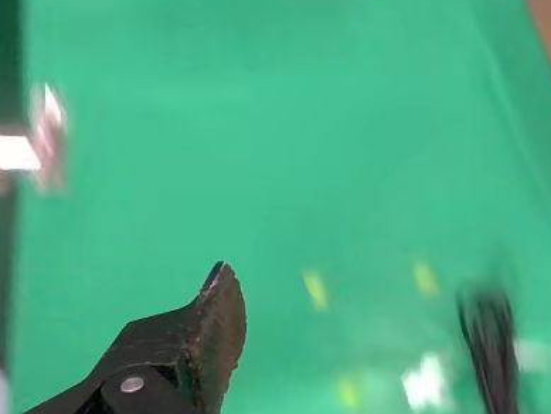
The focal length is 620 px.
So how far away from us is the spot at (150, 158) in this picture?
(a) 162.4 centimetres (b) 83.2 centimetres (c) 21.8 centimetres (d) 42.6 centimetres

(d)

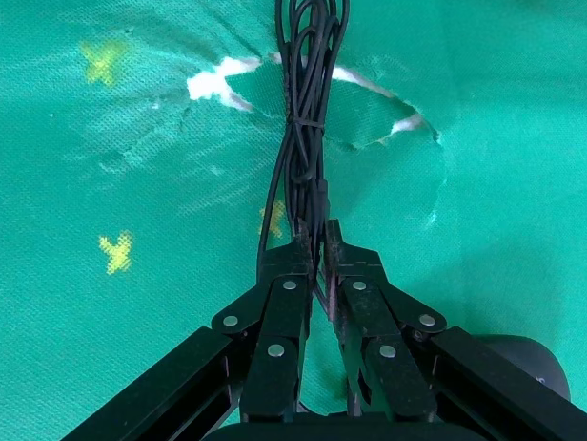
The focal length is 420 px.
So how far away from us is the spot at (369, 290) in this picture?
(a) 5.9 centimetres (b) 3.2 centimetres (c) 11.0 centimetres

(c)

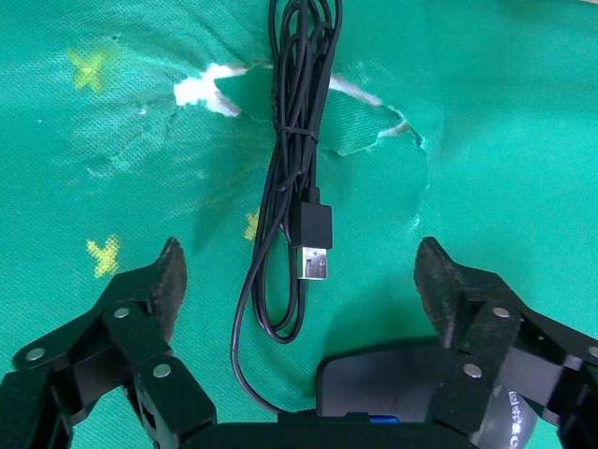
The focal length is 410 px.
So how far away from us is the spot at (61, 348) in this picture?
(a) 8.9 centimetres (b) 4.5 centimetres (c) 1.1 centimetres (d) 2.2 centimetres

(a)

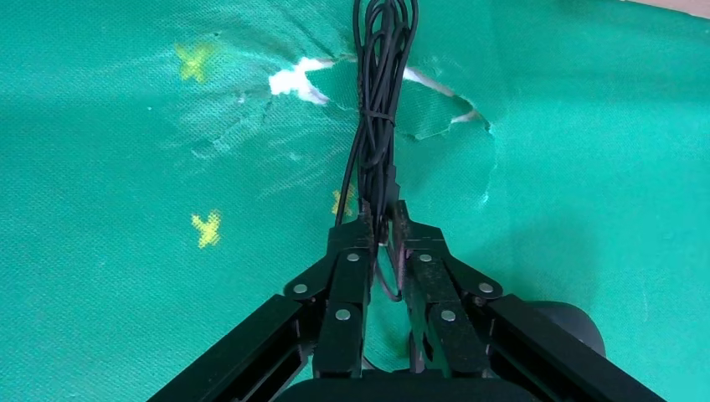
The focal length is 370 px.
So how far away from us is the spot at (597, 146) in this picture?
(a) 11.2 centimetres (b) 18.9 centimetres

(b)

